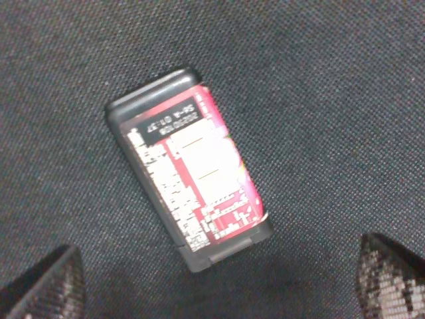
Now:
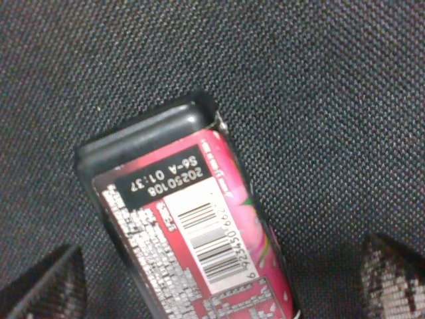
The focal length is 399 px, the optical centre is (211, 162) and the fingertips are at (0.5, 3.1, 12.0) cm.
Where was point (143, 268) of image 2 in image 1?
[158, 188]
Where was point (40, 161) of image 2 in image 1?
[59, 128]
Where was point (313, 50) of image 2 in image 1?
[266, 31]
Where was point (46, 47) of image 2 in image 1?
[64, 36]
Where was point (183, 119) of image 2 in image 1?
[182, 79]
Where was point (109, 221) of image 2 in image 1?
[132, 155]
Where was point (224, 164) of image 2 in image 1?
[211, 109]
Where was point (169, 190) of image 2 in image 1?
[174, 129]
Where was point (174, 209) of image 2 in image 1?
[179, 143]
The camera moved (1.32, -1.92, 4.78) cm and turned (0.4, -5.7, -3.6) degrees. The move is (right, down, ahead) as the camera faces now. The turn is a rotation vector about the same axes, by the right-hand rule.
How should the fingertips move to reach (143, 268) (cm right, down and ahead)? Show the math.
Match in image 1: (158, 188)
Lens distortion: small
Without the rotation = (158, 188) rotated by (-0.4, 5.7, 3.6) degrees = (196, 188)
Disparity in y = 188 - 268 = -80 px
Pixels from centre = 188 - 162 = 26 px
Depth = (focal length * move down - pixels from centre * move ahead) / disparity = (399 * (-1.92) - 26 * 4.78) / (-80) = (-766.08 - 124.28) / (-80) = -890.36 / (-80) = 11.1 cm
Right of the camera = (x - centre x) * depth / focal length = (143 - 211) * 11.1 / 399 = -1.9 cm
Down from the camera = (y - centre y) * depth / focal length = (268 - 162) * 11.1 / 399 = 2.9 cm
From the fingertips = (right, down, depth) - fingertips = (-1.9, 2.9, 11.1) - (0.5, 3.1, 12.0) = (-2.4, -0.2, -0.9) cm
Between the fingers? maybe
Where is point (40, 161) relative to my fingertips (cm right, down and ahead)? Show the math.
Match in image 1: (59, 128)
Lens distortion: small
Without the rotation = (59, 128) rotated by (-0.4, 5.7, 3.6) degrees = (105, 124)
Disparity in x = 105 - 40 = 65 px
Pixels from centre = 105 - 211 = -106 px
Depth = (focal length * move right - pixels from centre * move ahead) / disparity = (399 * 1.32 - (-106) * 4.78) / 65 = (526.68 - (-506.68)) / 65 = 1033.36 / 65 = 15.9 cm
Right of the camera = (x - centre x) * depth / focal length = (40 - 211) * 15.9 / 399 = -6.8 cm
Down from the camera = (y - centre y) * depth / focal length = (161 - 162) * 15.9 / 399 = 0.0 cm
From the fingertips = (right, down, depth) - fingertips = (-6.8, 0.0, 15.9) - (0.5, 3.1, 12.0) = (-7.3, -3.1, 3.9) cm
Between the fingers? no
